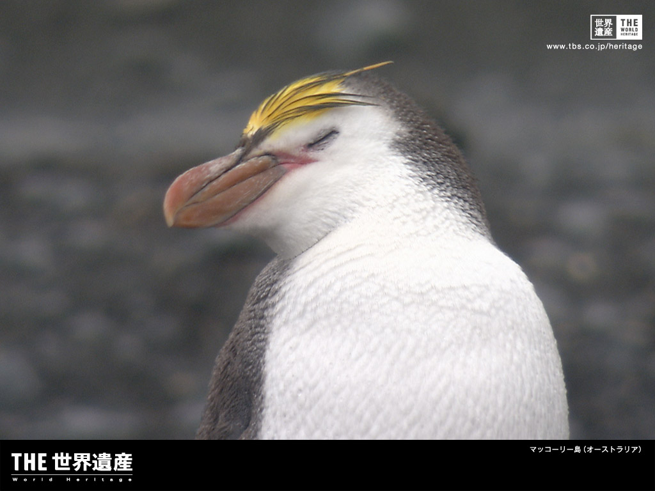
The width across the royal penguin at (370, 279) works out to 19.7 centimetres.
